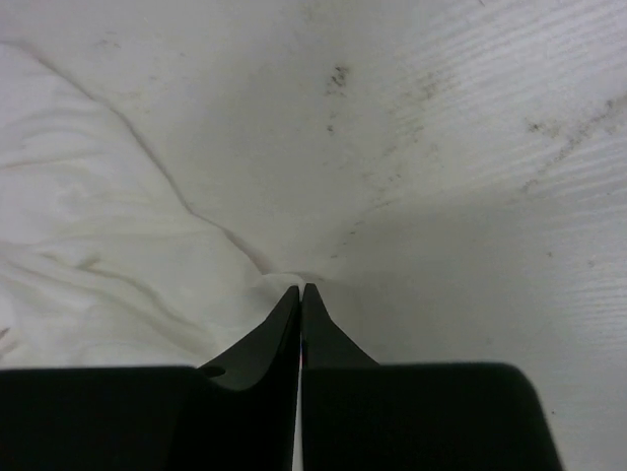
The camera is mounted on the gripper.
What's the z-distance of the surface at (568, 299) from the camera in m? Digits only. Answer: 0.130
I'd like the distance from the camera to the surface at (374, 114). Give it in m. Digits only. Answer: 0.142
Between the surface at (448, 88) and the surface at (44, 61), what's the distance in m? Digits only. Answer: 0.193
Based on this photo, what's the distance between the surface at (374, 114) and the surface at (317, 245) in m? Digits only. Answer: 0.054
